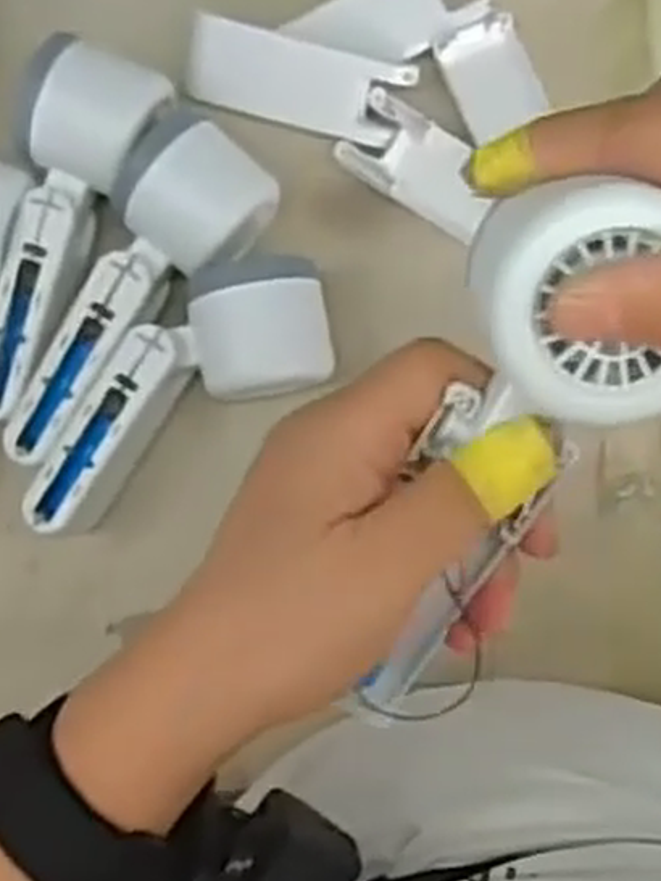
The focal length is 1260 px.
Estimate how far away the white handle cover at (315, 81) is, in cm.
57.6
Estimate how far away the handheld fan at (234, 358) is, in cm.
56.7
